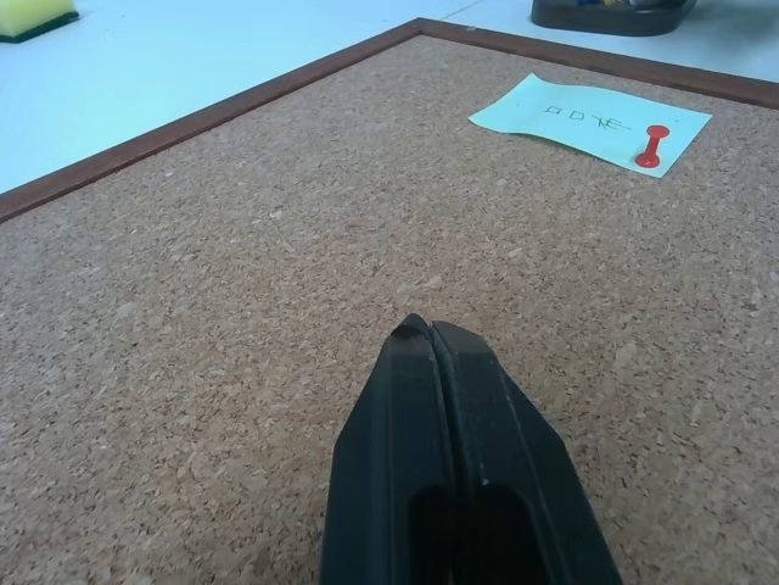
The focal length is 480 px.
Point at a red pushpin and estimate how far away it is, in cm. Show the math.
Location: (650, 145)
Edge pixels: (645, 167), (659, 124)
Apparent size = sqrt((659 - 645)**2 + (167 - 124)**2) = 45 px
Real size ~ 1.5 cm
Distance = focal length * real size / apparent size = 480 * 1.5 / 45 = 16.0 cm
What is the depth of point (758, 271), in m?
0.121
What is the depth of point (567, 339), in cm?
11.2
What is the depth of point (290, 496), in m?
0.092
